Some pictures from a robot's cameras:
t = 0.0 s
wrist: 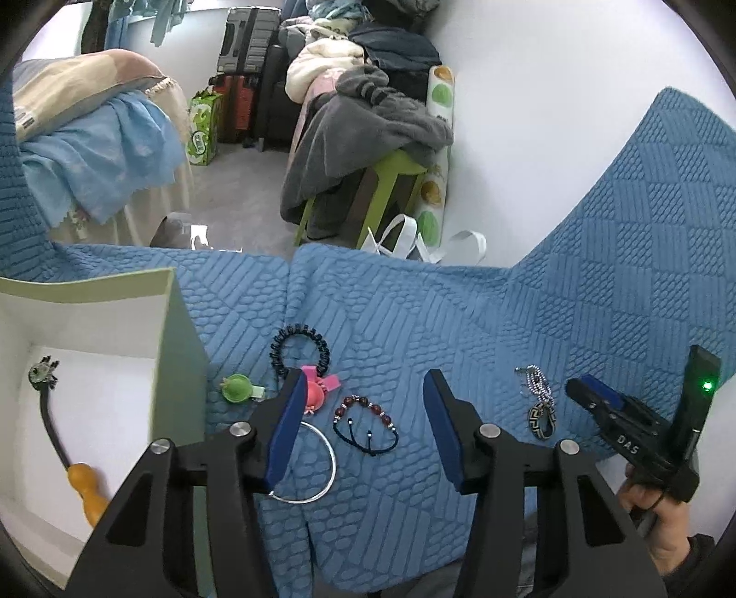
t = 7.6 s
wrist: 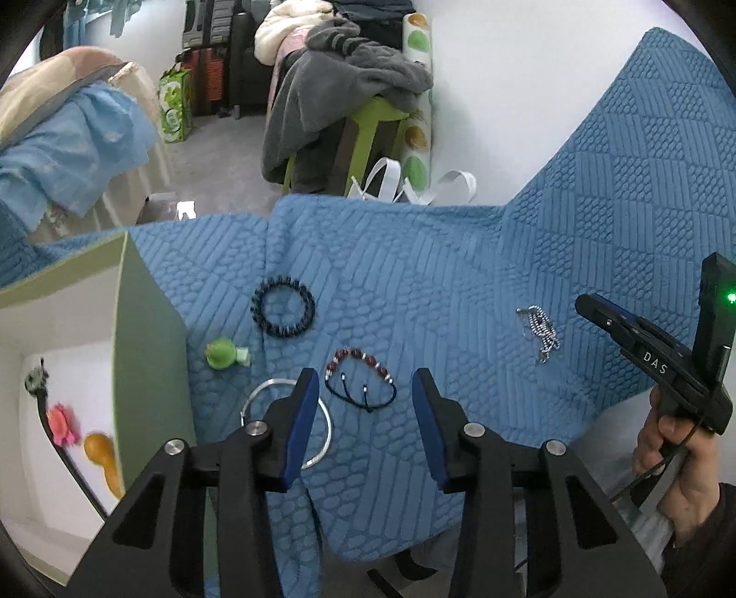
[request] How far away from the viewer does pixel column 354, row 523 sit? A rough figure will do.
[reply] Around 15 cm.
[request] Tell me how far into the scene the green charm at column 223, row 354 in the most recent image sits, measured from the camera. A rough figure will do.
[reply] Approximately 18 cm.
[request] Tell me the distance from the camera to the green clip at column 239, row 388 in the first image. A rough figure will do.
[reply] Around 19 cm.
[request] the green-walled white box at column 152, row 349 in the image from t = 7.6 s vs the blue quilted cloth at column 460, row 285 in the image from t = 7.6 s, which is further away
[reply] The farther one is the blue quilted cloth.
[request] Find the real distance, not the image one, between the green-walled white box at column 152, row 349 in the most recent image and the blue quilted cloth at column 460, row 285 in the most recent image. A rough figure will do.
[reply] Looks like 29 cm.
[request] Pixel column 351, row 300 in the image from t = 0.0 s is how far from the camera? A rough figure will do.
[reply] It's roughly 29 cm from the lens.
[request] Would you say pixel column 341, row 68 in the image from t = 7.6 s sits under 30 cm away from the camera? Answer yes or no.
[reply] No.
